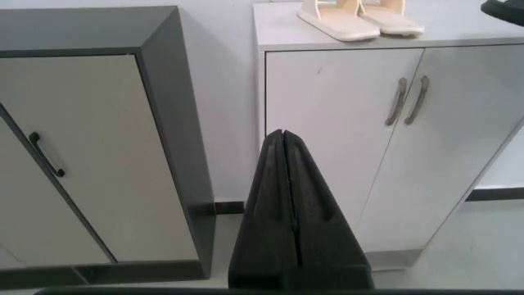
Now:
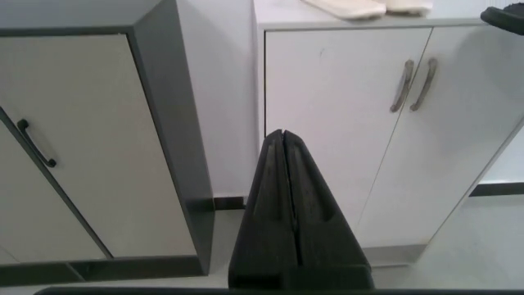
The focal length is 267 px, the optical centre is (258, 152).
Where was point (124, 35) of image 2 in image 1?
[132, 56]
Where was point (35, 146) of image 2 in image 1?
[45, 157]
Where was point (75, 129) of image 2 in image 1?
[84, 141]
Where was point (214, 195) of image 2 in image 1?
[215, 200]
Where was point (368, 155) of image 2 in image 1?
[365, 165]
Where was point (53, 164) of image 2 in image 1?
[62, 174]
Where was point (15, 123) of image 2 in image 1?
[27, 136]
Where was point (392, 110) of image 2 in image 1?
[387, 123]
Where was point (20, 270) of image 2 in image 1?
[26, 274]
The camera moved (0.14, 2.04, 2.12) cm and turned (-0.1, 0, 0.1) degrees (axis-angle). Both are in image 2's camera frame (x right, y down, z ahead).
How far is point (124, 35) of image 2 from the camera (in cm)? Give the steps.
Match in image 1: (132, 56)
Lens distortion: small
Without the rotation = (132, 56) rotated by (0.1, 0, -0.1) degrees = (132, 56)
Disparity in y = 56 - 35 = 21 px
Pixels from centre = 56 - 152 = -96 px
Depth = (focal length * move down - pixels from centre * move ahead) / disparity = (267 * 2.04 - (-96) * 2.12) / 21 = (544.68 - (-203.52)) / 21 = 748.2 / 21 = 35.6 cm
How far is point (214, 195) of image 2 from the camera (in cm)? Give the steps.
Match in image 1: (215, 200)
Lens distortion: small
Without the rotation = (215, 200) rotated by (0.1, 0, -0.1) degrees = (215, 200)
Disparity in y = 200 - 195 = 5 px, too small to triangulate
Depth ≈ 98.5 cm
